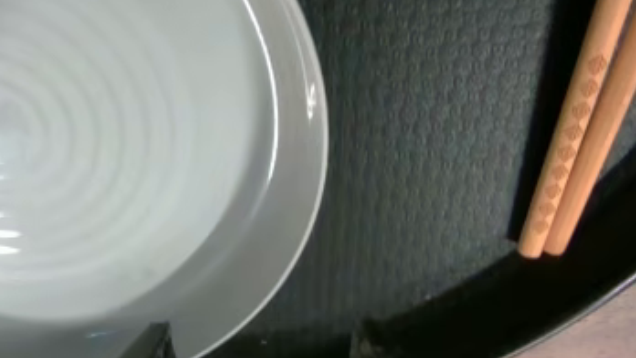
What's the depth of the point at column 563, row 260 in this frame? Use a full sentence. From the lens, the point at column 563, row 260 is about 20.7 centimeters away.
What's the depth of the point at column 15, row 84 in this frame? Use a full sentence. From the lens, the point at column 15, row 84 is about 15.4 centimeters away.
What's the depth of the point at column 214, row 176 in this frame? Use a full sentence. From the lens, the point at column 214, row 176 is about 17.8 centimeters away.
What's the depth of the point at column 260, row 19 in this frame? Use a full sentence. From the lens, the point at column 260, row 19 is about 14.5 centimeters away.
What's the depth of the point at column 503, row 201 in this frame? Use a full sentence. From the lens, the point at column 503, row 201 is about 19.7 centimeters away.
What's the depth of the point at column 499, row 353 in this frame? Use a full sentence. From the lens, the point at column 499, row 353 is about 21.3 centimeters away.
